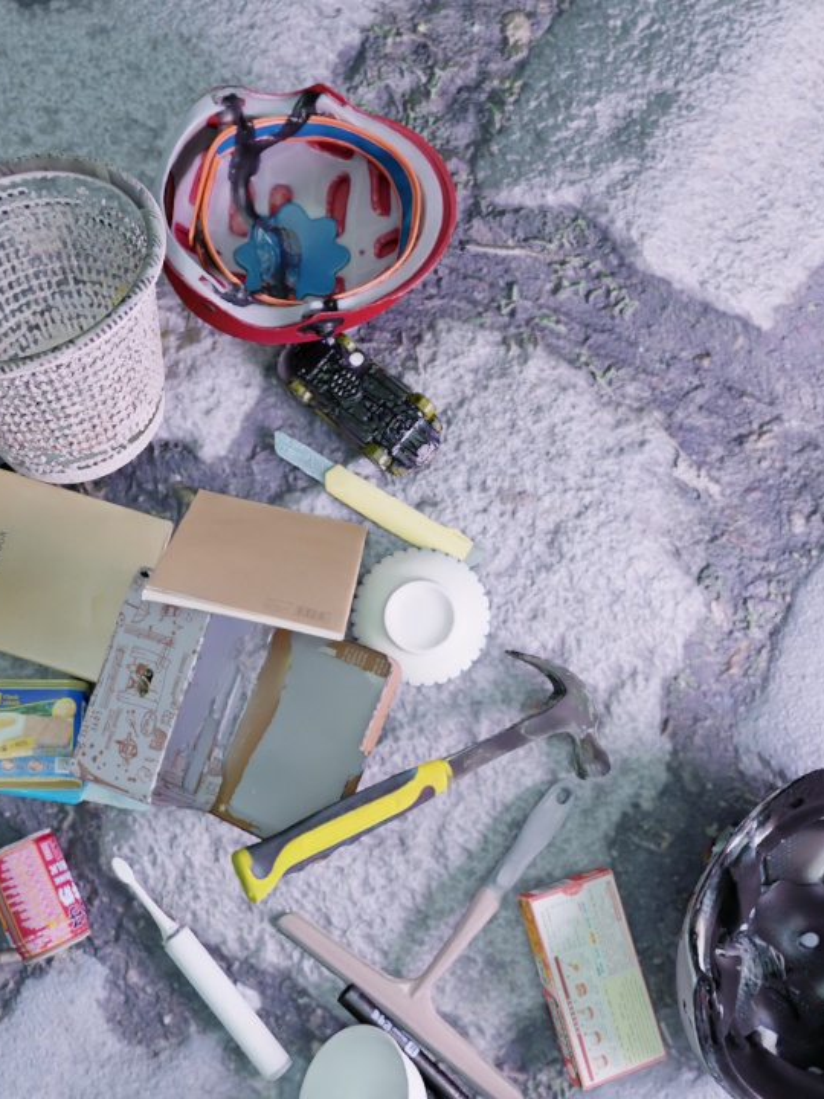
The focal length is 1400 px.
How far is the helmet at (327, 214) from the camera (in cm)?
115.1
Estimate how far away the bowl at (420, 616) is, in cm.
114.5
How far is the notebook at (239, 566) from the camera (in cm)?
110.0
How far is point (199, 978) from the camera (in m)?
1.138
